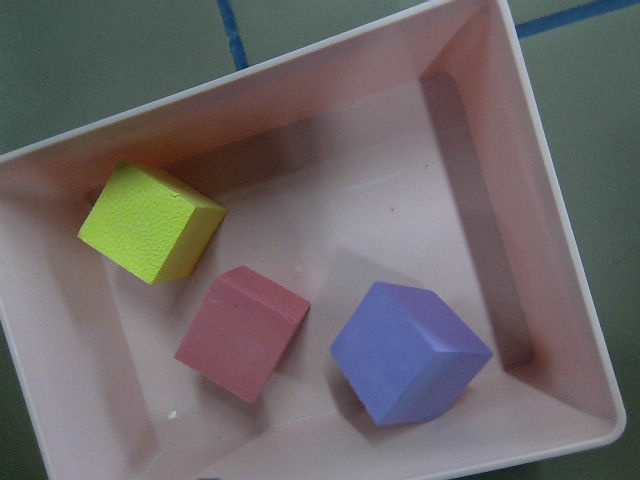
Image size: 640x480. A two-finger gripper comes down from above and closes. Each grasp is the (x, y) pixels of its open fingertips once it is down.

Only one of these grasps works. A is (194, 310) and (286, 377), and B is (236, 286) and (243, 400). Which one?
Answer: A

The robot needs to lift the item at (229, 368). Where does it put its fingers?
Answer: [[198, 299], [300, 359]]

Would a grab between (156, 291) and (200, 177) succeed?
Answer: Yes

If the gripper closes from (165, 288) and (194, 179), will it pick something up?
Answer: Yes

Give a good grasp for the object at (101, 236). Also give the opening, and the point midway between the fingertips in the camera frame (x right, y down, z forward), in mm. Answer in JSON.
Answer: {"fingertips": [[158, 290], [198, 176]], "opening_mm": 88, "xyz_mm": [-103, -3, 333]}

